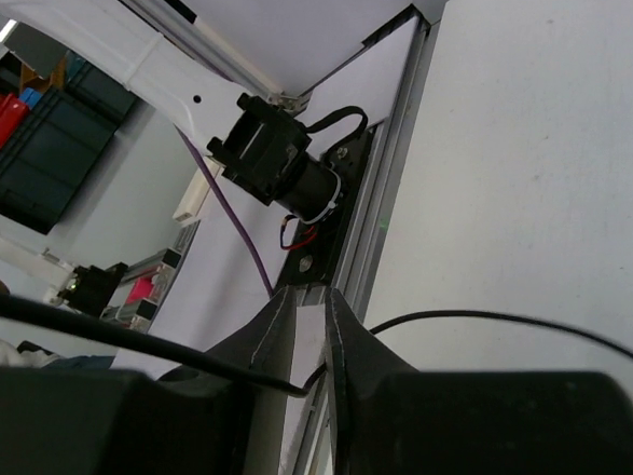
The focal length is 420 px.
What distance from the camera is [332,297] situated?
0.132m

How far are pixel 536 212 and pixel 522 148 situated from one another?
6.3 cm

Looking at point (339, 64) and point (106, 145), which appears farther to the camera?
point (106, 145)

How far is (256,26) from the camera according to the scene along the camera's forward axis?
686 millimetres

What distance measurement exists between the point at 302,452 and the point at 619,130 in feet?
1.040

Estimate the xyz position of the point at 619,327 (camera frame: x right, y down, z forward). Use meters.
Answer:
(0.149, 0.044, 0.200)

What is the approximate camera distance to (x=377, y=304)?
0.342 metres

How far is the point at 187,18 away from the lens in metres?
0.692

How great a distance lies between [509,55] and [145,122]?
2350mm

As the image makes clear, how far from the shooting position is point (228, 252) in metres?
0.667

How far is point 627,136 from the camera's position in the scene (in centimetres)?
25.0

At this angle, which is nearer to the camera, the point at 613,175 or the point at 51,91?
the point at 613,175

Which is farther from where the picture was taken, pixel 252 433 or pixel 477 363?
pixel 477 363

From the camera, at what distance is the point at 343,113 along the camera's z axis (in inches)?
17.11

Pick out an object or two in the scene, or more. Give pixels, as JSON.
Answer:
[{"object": "cord", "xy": [491, 315]}]

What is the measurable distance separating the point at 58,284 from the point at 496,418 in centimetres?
112.6

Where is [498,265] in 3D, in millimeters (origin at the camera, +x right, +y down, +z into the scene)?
(120, 18, 273)

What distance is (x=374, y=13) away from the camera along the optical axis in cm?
61.0
